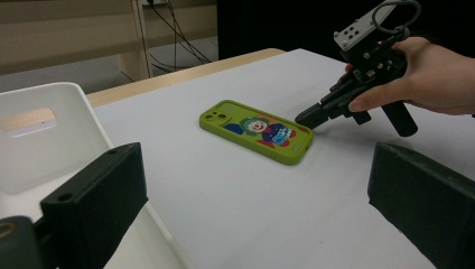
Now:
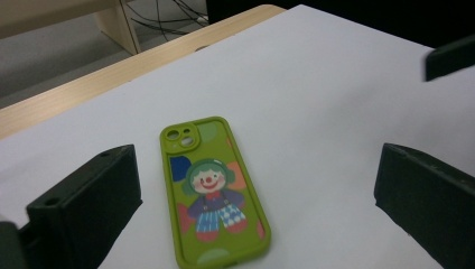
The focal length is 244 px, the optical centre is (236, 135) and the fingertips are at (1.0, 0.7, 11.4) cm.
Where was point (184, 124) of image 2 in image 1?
[210, 110]
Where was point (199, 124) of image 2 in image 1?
[219, 107]
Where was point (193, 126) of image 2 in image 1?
[216, 109]
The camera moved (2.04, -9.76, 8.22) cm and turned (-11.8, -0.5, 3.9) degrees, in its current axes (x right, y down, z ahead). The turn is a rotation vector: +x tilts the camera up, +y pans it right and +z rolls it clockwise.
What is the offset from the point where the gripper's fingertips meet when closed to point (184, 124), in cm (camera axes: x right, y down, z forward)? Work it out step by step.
Match in image 1: (210, 110)
Lens distortion: small
Without the rotation = (210, 110) rotated by (11.8, 0.5, -3.9) degrees = (208, 59)
Parallax in y = 59 − 124 = -65 px
Pixels from centre = 59 − 135 = -76 px
Depth = (focal length × move down − pixels from centre × move ahead) / parallax = (244 × (-9.76) − (-76) × 8.22) / (-65) = (-2381.44 − (-624.72)) / (-65) = -1756.72 / (-65) = 27.0 cm
Right of the camera ≈ -5.9 cm
Down from the camera ≈ -1.1 cm
Offset = (right, down, depth) − fingertips = (-5.9, -1.1, 27.0) − (1.0, 0.7, 11.4) = (-6.9, -1.8, 15.6) cm
Between the fingers? no
